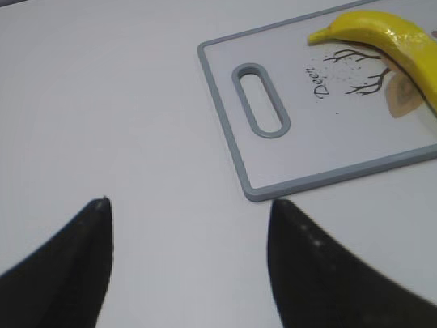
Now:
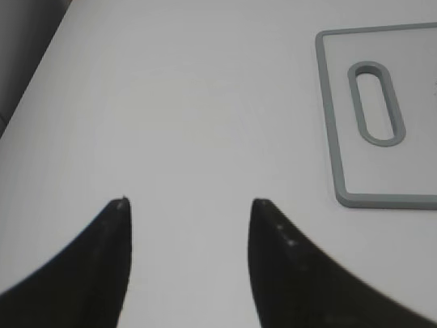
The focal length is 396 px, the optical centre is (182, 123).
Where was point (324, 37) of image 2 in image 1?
[205, 48]
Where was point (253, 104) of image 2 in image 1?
[152, 123]
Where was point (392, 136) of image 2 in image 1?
[280, 127]
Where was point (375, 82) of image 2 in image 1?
[256, 80]
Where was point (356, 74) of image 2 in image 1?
[239, 76]
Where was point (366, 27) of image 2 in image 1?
[239, 33]
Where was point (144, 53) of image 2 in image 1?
[32, 93]
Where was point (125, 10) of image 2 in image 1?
[4, 53]
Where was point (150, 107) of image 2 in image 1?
[49, 148]
